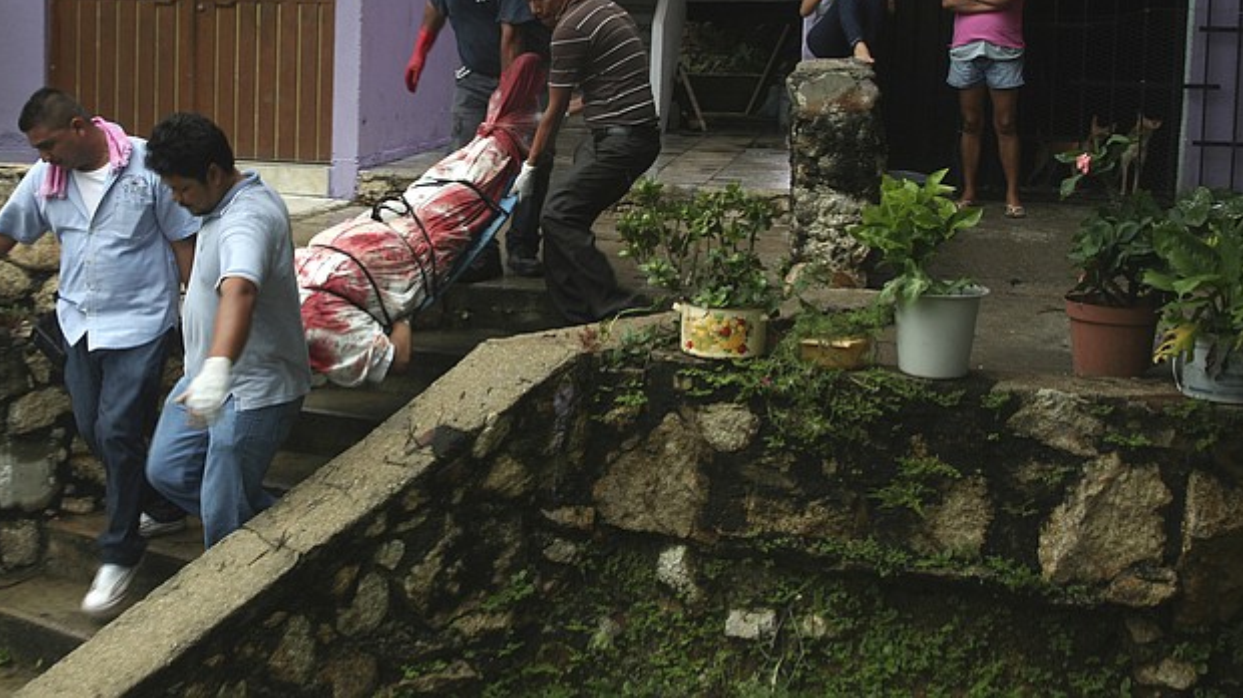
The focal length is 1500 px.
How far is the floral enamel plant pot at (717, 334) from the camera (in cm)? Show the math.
Edge pixels: (679, 330), (766, 335)
True size ≈ 28.7 cm
Apparent size = √((766 - 679)² + (335 - 330)²) = 87 px
Distance from the camera = focal length · true size / apparent size = 1500 · 28.7 / 87 = 494.8 cm
